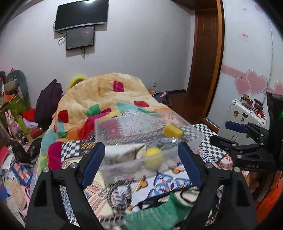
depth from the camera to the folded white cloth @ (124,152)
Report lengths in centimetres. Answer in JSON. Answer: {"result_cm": 20.1}
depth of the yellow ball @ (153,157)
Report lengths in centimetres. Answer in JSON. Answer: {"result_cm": 18.8}
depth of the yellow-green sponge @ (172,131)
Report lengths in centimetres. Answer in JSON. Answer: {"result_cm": 32.0}
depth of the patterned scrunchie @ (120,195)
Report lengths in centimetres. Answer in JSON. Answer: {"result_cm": 17.4}
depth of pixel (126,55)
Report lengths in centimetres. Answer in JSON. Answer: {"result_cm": 145.3}
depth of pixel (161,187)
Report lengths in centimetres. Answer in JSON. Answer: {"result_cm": 19.3}
